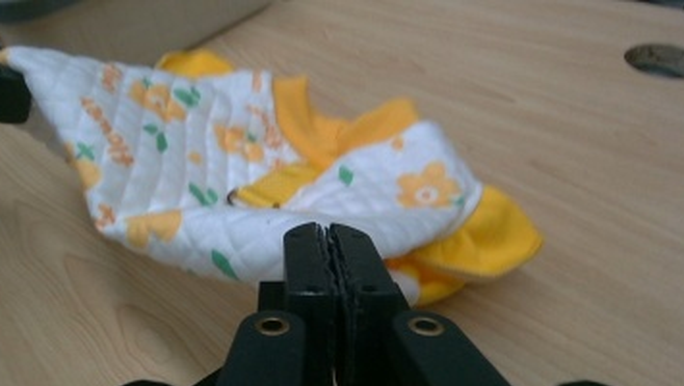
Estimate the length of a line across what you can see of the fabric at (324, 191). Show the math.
True size ≈ 20.2 cm
Edges: (55, 126), (540, 244)
Size in the image = sqrt((540 - 55)^2 + (244 - 126)^2) = 499 px
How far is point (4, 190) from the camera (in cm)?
28.8
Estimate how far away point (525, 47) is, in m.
0.333
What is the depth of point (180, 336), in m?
0.202
